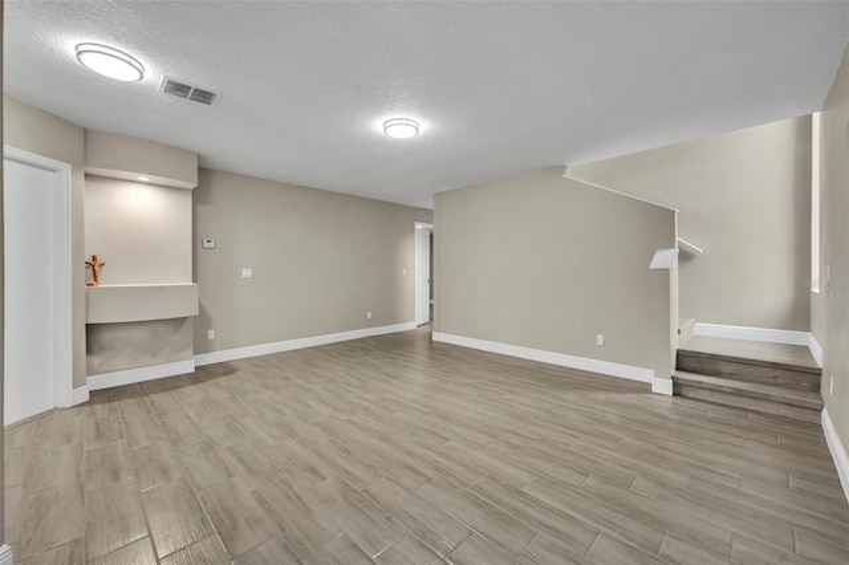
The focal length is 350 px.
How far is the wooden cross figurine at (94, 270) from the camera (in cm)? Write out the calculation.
Edge pixels: (94, 254), (97, 286)
Physical size ≈ 33.1 cm
Size in the image = √((97 - 94)² + (286 - 254)²) = 32 px
Depth = focal length · physical size / size in the image = 350 · 33.1 / 32 = 362.0 cm
